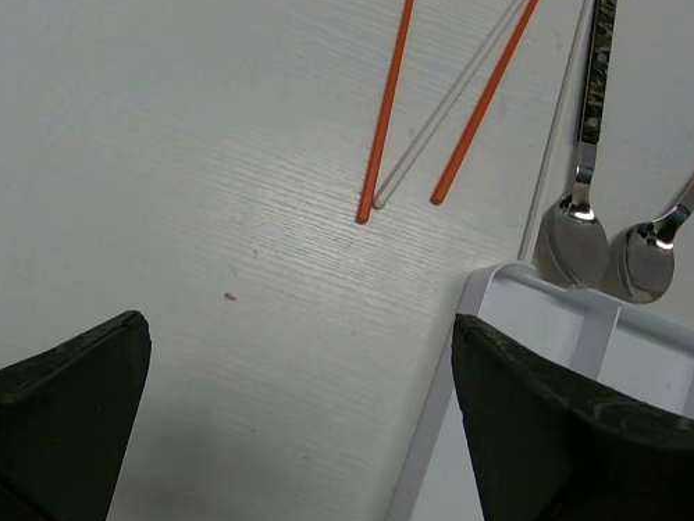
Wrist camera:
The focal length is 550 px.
In camera coordinates, the spot at pixel (387, 334) has a depth of 332 mm.
Seen from the camera, the spot at pixel (54, 45) lies at a depth of 320 mm.
Between the spot at pixel (209, 18) and the spot at pixel (377, 138), the distance is 129 mm.
